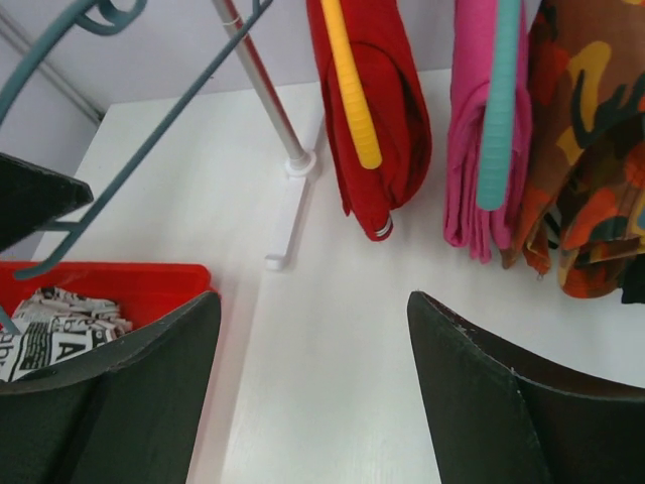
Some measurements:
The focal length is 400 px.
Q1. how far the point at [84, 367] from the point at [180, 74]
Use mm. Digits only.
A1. 836

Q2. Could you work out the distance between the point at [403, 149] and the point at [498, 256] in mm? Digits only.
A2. 234

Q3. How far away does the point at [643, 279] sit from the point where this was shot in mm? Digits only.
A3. 323

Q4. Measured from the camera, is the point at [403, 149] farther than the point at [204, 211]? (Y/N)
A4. N

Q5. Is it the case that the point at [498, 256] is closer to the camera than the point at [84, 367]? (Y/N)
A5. N

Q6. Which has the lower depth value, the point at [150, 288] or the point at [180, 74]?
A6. point at [150, 288]

